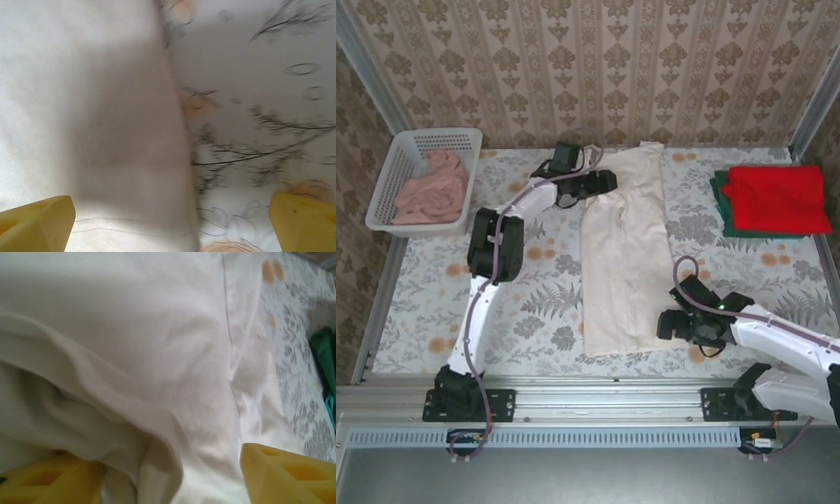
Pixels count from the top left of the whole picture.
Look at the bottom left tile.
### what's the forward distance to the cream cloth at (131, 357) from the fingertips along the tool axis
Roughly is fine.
About 4 cm.

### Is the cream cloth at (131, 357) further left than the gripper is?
Yep

